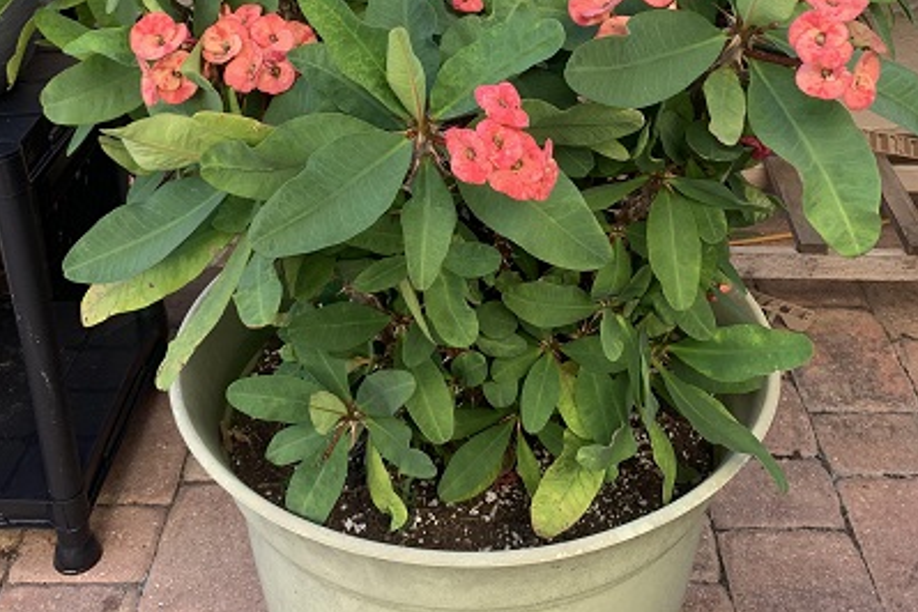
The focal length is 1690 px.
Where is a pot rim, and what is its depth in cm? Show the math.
Location: (477, 560)
Endpoints: (215, 482), (748, 459)
Size in pixels = √((748 - 215)² + (482 - 459)²) = 533 px
True size ≈ 36.5 cm
Distance from the camera = focal length · true size / size in pixels = 1690 · 36.5 / 533 = 115.7 cm
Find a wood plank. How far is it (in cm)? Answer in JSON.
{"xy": [905, 212], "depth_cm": 196.2}
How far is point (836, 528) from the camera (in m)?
1.62
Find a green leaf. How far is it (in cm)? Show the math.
Location: (820, 157)
Endpoints: (760, 63), (873, 242)
Size in pixels = √((873 - 760)² + (242 - 63)²) = 212 px
True size ≈ 12.1 cm
Distance from the camera = focal length · true size / size in pixels = 1690 · 12.1 / 212 = 96.5 cm
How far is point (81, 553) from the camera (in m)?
1.56
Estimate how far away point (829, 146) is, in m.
0.97
